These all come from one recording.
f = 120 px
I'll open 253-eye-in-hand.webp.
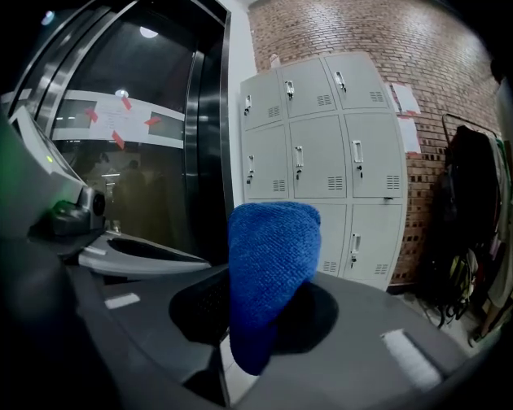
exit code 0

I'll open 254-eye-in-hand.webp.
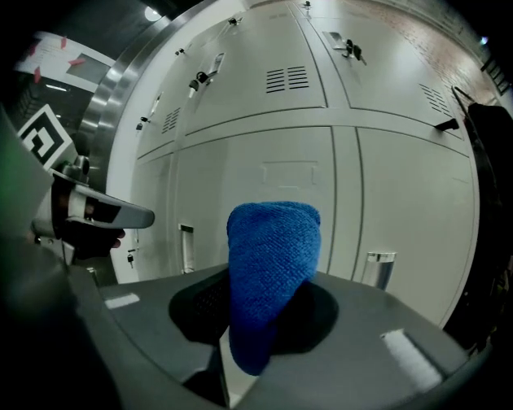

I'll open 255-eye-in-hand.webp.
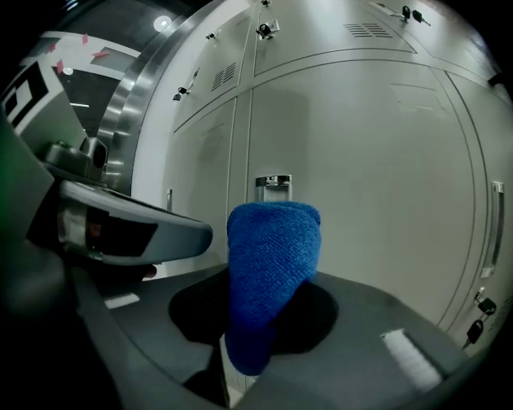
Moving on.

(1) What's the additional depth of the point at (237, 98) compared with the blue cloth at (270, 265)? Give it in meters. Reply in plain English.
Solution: The camera's distance to the point at (237, 98) is greater than its distance to the blue cloth at (270, 265) by 0.100m.
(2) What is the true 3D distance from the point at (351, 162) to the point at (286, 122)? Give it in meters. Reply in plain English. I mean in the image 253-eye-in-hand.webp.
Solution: As the crow flies, the point at (351, 162) to the point at (286, 122) is 0.403m.
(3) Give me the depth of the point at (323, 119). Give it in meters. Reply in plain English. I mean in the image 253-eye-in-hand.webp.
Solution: The z-distance from the camera to the point at (323, 119) is 0.501m.
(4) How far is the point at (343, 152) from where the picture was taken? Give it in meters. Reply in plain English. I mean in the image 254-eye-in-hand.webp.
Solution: Along the camera's viewing axis, the point at (343, 152) is 0.116m out.
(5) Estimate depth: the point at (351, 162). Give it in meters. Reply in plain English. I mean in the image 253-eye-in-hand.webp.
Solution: As far as I can tell, the point at (351, 162) is 0.474m from the camera.
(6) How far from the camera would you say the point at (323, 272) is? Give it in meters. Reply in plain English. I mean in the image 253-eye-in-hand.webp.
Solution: Seen from the camera, the point at (323, 272) lies at a depth of 0.593m.
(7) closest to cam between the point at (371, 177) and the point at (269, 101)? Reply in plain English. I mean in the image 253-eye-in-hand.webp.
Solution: Looking at the point at (371, 177) and the point at (269, 101), what sits nearer the lens is the point at (371, 177).
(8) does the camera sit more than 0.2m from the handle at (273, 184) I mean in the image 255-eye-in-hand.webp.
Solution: nope
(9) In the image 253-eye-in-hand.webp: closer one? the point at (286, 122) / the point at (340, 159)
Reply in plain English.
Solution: When the point at (286, 122) and the point at (340, 159) are compared by distance to the camera, the closer is the point at (340, 159).
